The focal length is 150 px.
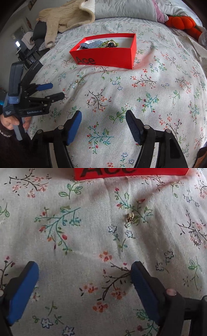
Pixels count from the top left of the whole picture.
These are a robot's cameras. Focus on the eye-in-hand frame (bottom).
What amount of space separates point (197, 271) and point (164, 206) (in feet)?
0.27

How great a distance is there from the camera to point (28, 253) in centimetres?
11.5

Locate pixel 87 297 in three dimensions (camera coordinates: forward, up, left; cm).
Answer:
(11.0, -3.6, 1.2)

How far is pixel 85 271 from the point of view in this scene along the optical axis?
0.391 ft

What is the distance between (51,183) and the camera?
14.3cm

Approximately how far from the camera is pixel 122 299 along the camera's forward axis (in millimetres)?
114

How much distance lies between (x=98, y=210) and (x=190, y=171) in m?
0.19

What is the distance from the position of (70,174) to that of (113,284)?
0.444 ft

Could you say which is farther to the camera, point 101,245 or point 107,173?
point 107,173

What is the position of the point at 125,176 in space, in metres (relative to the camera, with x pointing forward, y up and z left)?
(0.165, 0.095, -0.030)

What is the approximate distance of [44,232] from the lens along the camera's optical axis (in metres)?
0.12

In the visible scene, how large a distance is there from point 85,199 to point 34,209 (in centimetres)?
5.4

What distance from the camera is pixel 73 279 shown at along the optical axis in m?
0.11

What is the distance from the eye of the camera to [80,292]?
11.1cm

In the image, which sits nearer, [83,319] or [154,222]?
[83,319]

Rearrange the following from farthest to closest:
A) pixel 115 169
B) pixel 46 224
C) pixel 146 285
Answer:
pixel 115 169
pixel 46 224
pixel 146 285

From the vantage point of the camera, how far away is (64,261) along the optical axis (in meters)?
0.12
